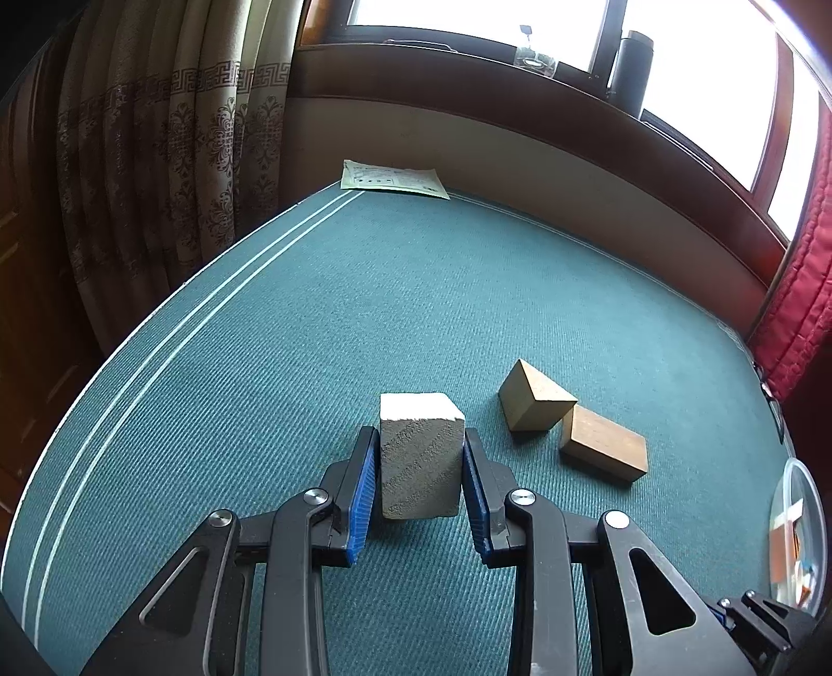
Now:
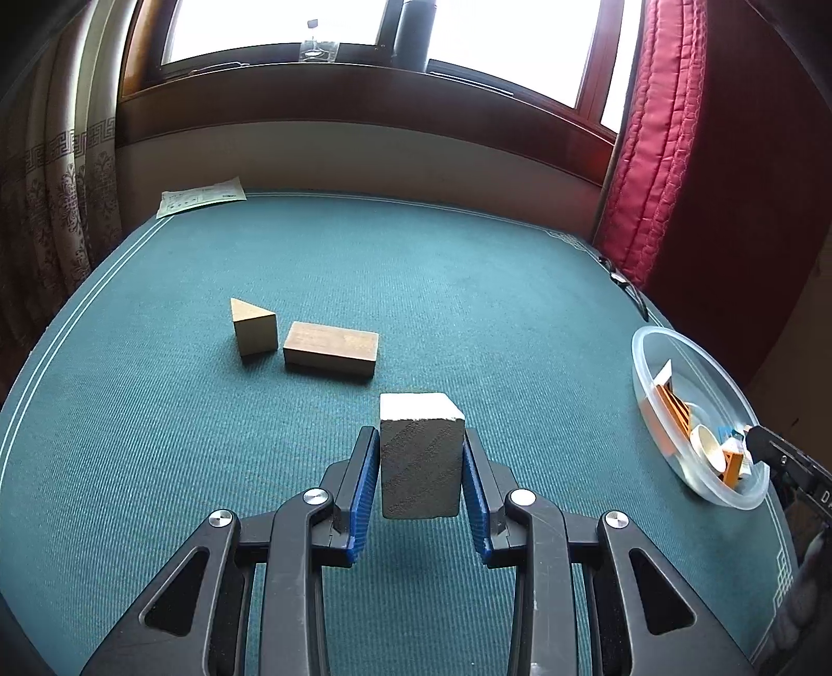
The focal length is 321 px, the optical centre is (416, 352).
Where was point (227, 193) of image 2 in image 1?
[427, 185]
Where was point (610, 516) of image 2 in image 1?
on the gripper
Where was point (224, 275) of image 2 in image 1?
[462, 298]
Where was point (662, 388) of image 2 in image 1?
[791, 524]
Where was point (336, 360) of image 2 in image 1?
[616, 463]
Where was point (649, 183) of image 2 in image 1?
[810, 301]
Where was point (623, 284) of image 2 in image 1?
[769, 398]
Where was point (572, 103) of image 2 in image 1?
[749, 185]
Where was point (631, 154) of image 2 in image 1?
[800, 264]
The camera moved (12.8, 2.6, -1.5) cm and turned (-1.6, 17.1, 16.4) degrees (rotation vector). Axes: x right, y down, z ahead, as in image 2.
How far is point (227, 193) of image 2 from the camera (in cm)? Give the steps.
Match in image 1: (427, 185)
Lens distortion: too large to triangulate
Depth ≈ 39.7 cm
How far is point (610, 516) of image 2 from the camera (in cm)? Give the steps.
Match in image 1: it moves with the camera, so can't triangulate
Depth ≈ 6.5 cm
